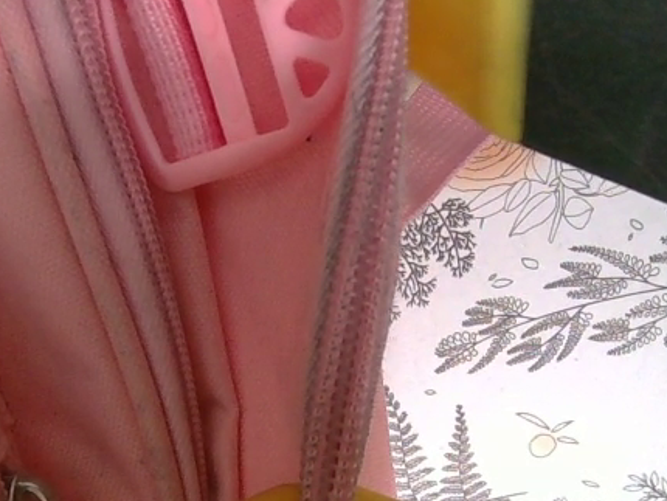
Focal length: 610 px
Which object has the greater depth, the zipper tape at (349, 309) or the round buckle at (222, 45)? Use a full sentence.
Of the two, the zipper tape at (349, 309) and the round buckle at (222, 45), the farther is the round buckle.

which one closer to camera, point (584, 118) or point (132, 84)? Use a full sentence.
Looking at point (584, 118) and point (132, 84), the camera sits closer to point (584, 118).

which one closer to camera, point (227, 61) or point (483, 368)? Use a full sentence.
In this photo, of point (227, 61) and point (483, 368), the one closer to the camera is point (227, 61).

closer one? point (492, 303) / point (131, 127)
Use a full sentence.
Of point (492, 303) and point (131, 127), the one in front from the camera's view is point (131, 127).

At what distance from the camera does point (207, 234) appear (mm)? Use a full sentence.
Looking through the camera, point (207, 234) is about 153 millimeters away.

